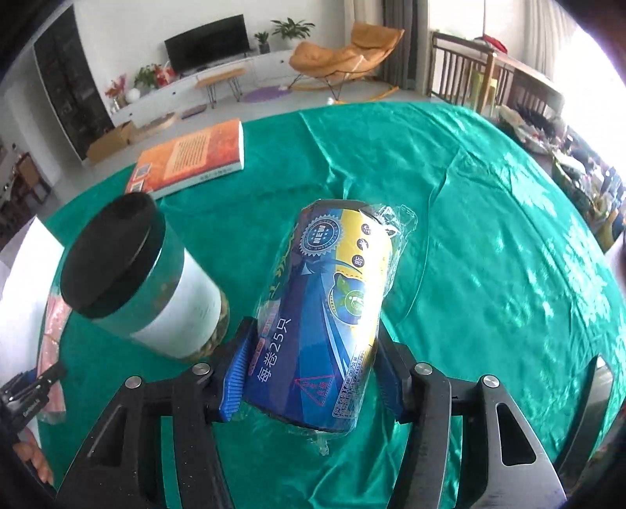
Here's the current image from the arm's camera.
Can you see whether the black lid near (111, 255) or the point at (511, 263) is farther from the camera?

point at (511, 263)

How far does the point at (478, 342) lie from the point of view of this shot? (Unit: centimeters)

15.8

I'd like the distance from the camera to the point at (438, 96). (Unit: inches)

64.1

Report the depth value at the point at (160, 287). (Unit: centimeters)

10.4

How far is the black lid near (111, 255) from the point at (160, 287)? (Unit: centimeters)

3.1

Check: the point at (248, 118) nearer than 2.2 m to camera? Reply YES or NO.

YES.

